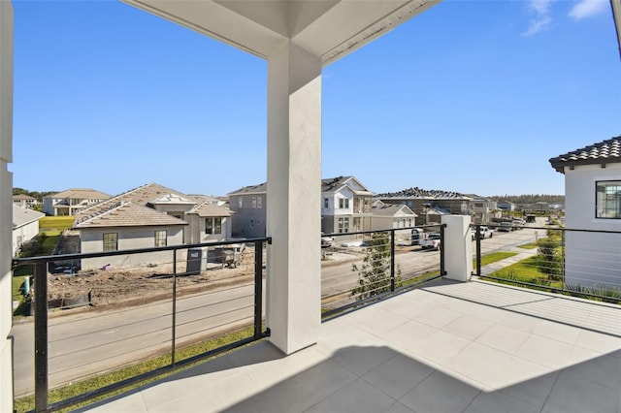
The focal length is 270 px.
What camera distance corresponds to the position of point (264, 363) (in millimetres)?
2055

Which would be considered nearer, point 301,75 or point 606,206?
point 301,75

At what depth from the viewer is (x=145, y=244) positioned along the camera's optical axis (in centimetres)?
1346

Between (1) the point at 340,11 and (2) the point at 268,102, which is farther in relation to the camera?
(2) the point at 268,102

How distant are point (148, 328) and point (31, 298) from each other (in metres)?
7.13

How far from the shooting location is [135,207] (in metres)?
13.8

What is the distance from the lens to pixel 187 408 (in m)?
1.59

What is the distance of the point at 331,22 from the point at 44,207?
14.5 m

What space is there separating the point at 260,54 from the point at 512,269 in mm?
11317

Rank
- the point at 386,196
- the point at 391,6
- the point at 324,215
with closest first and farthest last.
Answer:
the point at 391,6
the point at 324,215
the point at 386,196

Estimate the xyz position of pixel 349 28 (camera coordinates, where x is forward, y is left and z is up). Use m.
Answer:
(2.00, -0.30, 1.34)

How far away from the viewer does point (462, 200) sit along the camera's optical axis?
83.4 feet

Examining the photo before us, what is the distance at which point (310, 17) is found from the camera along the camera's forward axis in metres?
1.95

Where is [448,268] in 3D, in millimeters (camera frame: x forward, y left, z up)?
(4324, -2256, -1005)

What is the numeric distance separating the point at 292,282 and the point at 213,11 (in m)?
2.04

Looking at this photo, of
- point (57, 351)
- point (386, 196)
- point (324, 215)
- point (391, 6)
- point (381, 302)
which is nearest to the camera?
point (391, 6)

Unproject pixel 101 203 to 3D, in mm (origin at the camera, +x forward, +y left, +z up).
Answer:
(16578, 13079, 212)

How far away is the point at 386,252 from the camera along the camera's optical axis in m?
4.96

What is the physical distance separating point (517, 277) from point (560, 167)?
4658 mm

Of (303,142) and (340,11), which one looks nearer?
(340,11)

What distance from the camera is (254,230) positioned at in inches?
918

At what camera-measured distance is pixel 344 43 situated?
2.23 metres

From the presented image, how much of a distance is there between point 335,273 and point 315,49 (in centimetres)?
1097
